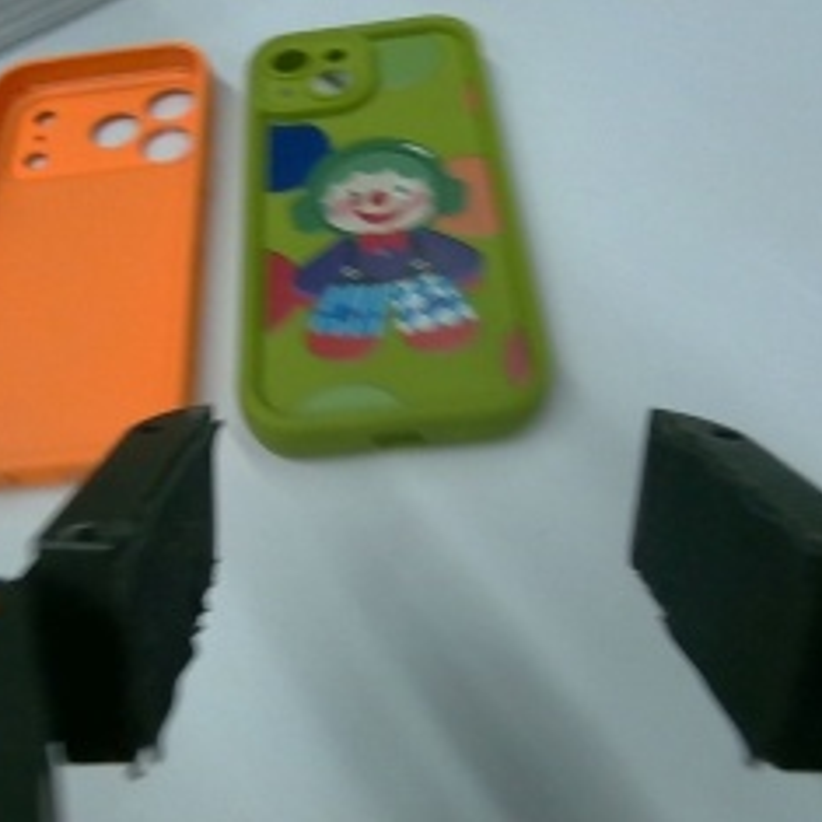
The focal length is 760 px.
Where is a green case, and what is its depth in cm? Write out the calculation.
Location: (393, 323)
Opposite edges: (246, 247), (521, 222)
Apparent span = sqrt((521 - 246)**2 + (247 - 222)**2) = 276 px
True span ~ 7.4 cm
Distance from the camera = focal length * true span / apparent span = 760 * 7.4 / 276 = 20.4 cm
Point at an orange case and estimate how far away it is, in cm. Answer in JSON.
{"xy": [57, 334], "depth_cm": 21.2}
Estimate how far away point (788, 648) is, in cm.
7.1
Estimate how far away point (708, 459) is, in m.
0.084
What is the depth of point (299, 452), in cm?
18.3
